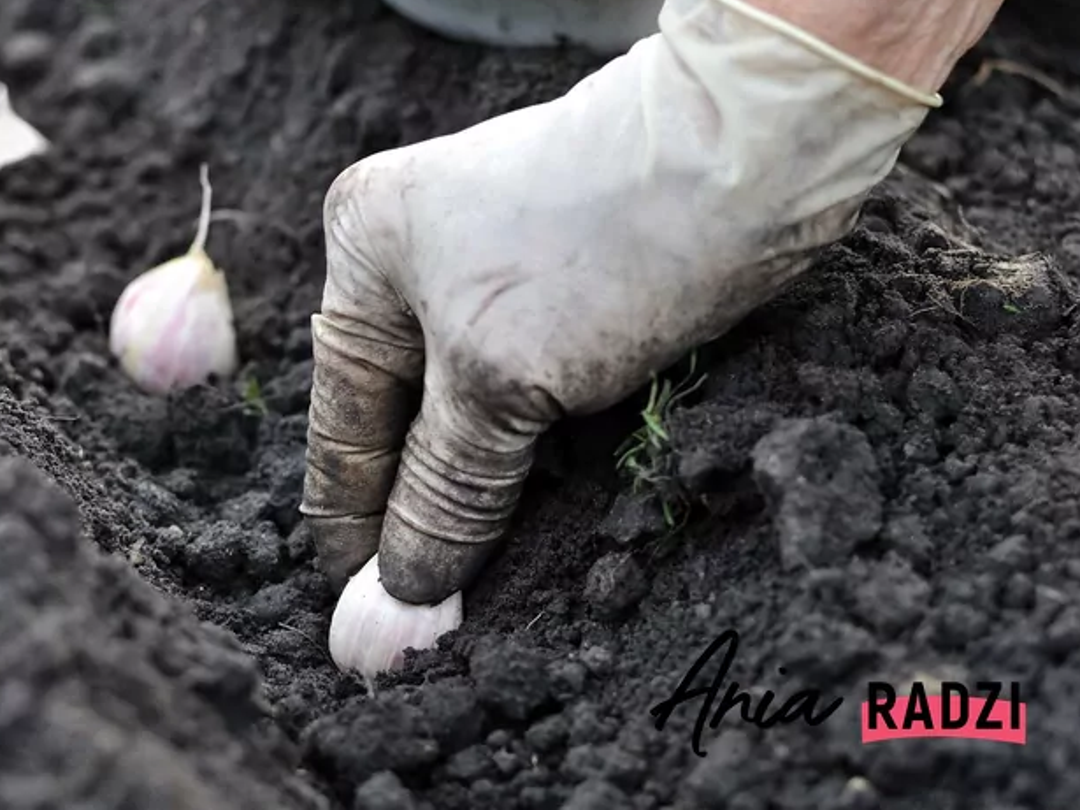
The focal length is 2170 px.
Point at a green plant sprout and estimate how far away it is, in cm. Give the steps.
Pixel: (657, 433)
Edge pixels: (636, 491), (694, 352)
Apparent size = sqrt((694 - 636)^2 + (491 - 352)^2) = 151 px
Real size ≈ 3.5 cm
Distance from the camera = focal length * real size / apparent size = 2170 * 3.5 / 151 = 50.3 cm
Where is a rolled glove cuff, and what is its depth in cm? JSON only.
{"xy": [803, 39], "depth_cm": 46.3}
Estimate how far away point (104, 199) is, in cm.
73.1
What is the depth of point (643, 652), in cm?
49.2
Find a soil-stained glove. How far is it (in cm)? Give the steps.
Pixel: (566, 271)
Edge pixels: (302, 503), (835, 50)
Apparent size = sqrt((835 - 302)^2 + (503 - 50)^2) = 699 px
Real size ≈ 15.8 cm
Distance from the camera = focal length * real size / apparent size = 2170 * 15.8 / 699 = 49.1 cm
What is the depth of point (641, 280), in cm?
48.5
